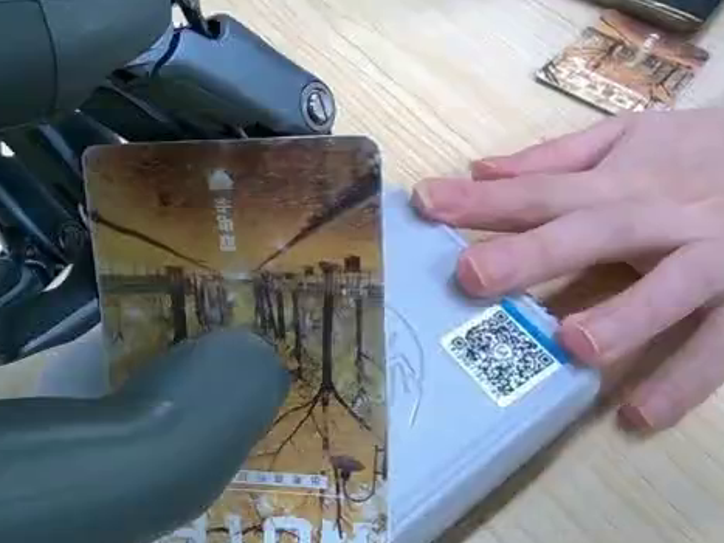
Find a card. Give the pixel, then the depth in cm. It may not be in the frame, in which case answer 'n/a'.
320,328, 12 centimetres
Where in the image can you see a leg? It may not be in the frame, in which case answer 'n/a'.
n/a
